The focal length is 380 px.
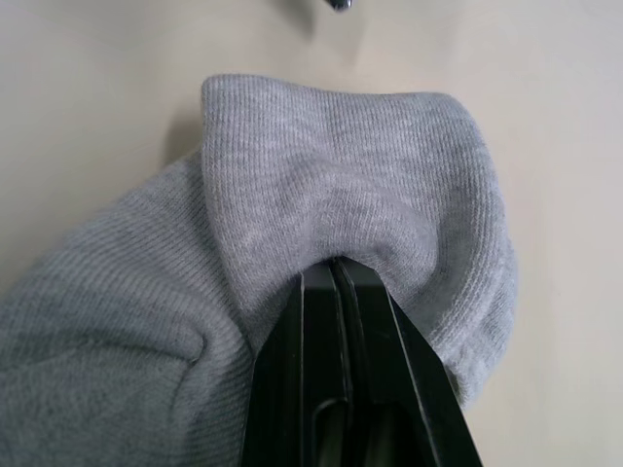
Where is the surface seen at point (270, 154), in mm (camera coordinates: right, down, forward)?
(-9, -17, 84)

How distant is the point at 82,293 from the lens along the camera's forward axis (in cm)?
6.9

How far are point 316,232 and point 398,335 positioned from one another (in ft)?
0.10

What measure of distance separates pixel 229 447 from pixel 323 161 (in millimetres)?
64

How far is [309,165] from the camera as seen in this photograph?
87 millimetres

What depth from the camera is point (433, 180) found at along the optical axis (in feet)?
0.34

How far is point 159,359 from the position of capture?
0.241ft

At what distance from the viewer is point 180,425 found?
0.234ft

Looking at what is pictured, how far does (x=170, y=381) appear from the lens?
0.07 meters

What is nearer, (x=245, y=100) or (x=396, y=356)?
(x=396, y=356)

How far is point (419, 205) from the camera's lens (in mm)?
101

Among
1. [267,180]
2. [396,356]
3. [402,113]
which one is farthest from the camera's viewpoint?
[402,113]

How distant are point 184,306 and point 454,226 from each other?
0.225ft

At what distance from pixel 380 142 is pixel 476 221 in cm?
3.3

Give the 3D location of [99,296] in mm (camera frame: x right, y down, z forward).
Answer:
(-40, 12, 70)

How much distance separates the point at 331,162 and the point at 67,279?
0.06 metres

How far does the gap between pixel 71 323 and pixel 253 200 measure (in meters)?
0.04

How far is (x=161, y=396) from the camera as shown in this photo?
0.235ft

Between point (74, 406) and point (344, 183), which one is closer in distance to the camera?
point (74, 406)

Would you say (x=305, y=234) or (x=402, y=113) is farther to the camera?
(x=402, y=113)

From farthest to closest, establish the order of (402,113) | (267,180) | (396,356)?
(402,113) → (267,180) → (396,356)

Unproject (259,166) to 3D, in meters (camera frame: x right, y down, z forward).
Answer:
(-0.011, -0.014, 0.082)

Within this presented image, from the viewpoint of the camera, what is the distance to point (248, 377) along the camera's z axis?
7.8 cm
